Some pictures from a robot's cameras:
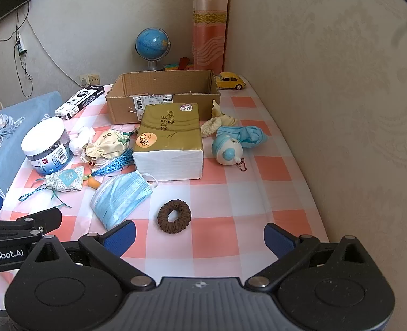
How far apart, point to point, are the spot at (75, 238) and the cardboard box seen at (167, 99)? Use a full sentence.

The direct distance between the spot at (75, 238) and the cardboard box seen at (167, 99) works out to 0.286 m.

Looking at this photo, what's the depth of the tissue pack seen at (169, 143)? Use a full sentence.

The range from the camera to the tissue pack seen at (169, 143) is 0.264 m.

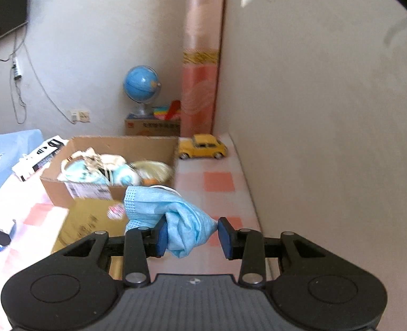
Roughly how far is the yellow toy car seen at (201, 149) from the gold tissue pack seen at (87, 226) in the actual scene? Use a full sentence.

A string stretched from the yellow toy car seen at (201, 149) to the gold tissue pack seen at (87, 226) would measure 0.284 m.

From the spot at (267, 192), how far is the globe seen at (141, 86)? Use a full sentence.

The direct distance between the spot at (267, 192) and the globe seen at (141, 86) works out to 0.921 m.

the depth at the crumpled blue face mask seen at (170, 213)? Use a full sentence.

The photo places the crumpled blue face mask seen at (170, 213) at a depth of 0.131 m.

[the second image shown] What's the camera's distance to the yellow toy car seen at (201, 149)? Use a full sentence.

The range from the camera to the yellow toy car seen at (201, 149) is 0.424 m.

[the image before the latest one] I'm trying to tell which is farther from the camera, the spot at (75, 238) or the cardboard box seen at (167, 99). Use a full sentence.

When the spot at (75, 238) and the cardboard box seen at (167, 99) are compared by camera distance, the farther is the cardboard box seen at (167, 99).

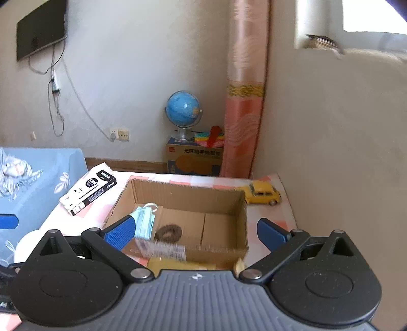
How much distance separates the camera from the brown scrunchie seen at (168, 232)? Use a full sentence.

From the lens, the brown scrunchie seen at (168, 232) is about 0.345 m away.

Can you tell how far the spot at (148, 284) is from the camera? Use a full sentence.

The spot at (148, 284) is at a depth of 0.051 m.

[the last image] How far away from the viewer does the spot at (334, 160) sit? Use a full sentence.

In camera coordinates, the spot at (334, 160) has a depth of 0.252 m.

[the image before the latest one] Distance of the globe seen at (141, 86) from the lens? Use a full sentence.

Looking through the camera, the globe seen at (141, 86) is about 0.958 m away.

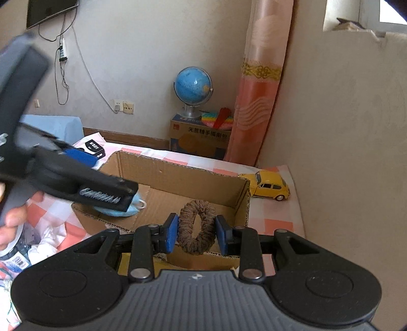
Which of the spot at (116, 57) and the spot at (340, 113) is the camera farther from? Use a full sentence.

Of the spot at (116, 57) and the spot at (340, 113), the camera is farther from the spot at (116, 57).

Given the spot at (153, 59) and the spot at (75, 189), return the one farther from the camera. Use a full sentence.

Of the spot at (153, 59) and the spot at (75, 189), the camera is farther from the spot at (153, 59).

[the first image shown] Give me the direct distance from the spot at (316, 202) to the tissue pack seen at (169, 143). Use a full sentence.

A string stretched from the spot at (316, 202) to the tissue pack seen at (169, 143) would measure 0.243 m.

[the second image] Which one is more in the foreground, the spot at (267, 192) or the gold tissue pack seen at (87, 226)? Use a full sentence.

The spot at (267, 192) and the gold tissue pack seen at (87, 226) differ in depth, and the closer of them is the gold tissue pack seen at (87, 226).

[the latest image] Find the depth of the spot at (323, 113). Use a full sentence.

The camera sees the spot at (323, 113) at a depth of 0.304 m.

